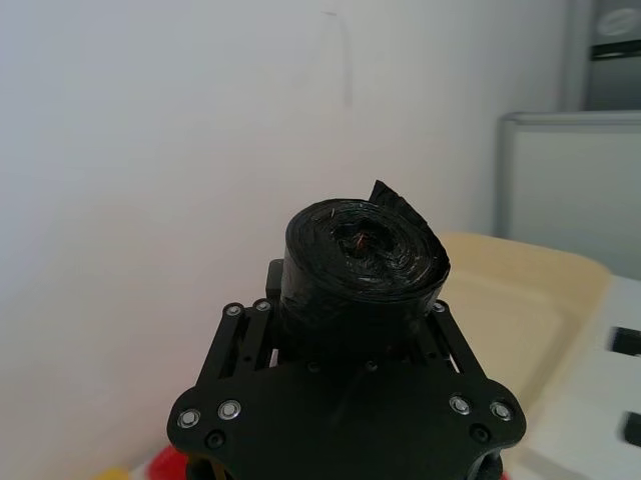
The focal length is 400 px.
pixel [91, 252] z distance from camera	13.1 inches
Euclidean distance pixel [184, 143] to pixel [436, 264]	12.4 inches
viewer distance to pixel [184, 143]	14.7 inches
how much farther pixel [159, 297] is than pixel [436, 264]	10.4 inches
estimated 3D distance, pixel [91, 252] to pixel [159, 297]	3.1 inches
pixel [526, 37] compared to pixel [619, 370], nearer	pixel [619, 370]
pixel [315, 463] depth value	3.7 inches
